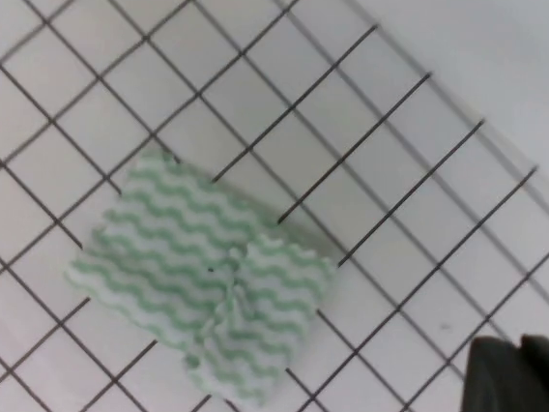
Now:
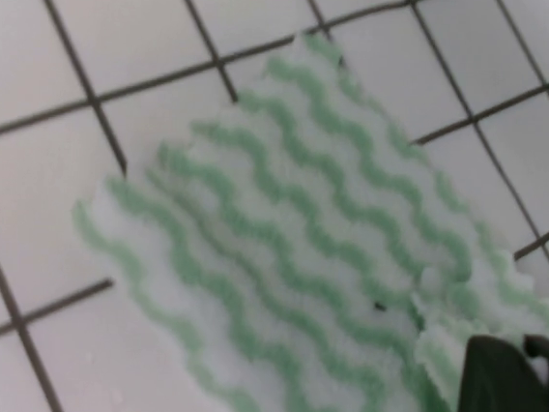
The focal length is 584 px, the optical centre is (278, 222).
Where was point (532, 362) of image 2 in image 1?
on the gripper
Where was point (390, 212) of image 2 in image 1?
[209, 220]
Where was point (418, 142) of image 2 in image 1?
[220, 175]
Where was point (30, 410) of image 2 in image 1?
[77, 354]
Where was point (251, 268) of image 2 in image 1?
[149, 270]
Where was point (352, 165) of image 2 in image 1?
[184, 203]
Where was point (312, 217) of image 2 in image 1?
[171, 236]
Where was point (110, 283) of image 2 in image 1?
[89, 299]
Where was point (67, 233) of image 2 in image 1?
[66, 282]
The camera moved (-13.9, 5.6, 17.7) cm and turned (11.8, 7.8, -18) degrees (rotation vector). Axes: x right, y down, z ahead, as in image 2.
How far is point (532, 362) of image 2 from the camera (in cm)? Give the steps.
Match in image 1: it moves with the camera, so can't triangulate
Depth ~ 10.4 cm
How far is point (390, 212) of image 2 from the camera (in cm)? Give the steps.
Match in image 1: (209, 220)
Lens distortion: small
Without the rotation = (209, 220) rotated by (-11.8, -7.8, 18) degrees = (111, 306)
Shift in x = 111 - 390 = -279 px
Pixels from centre = 111 - 278 = -167 px
Depth = (focal length * move right - pixels from centre * move ahead) / shift = (584 * (-13.9) - (-167) * 17.7) / (-279) = (-8117.6 - (-2955.9)) / (-279) = -5161.7 / (-279) = 18.5 cm
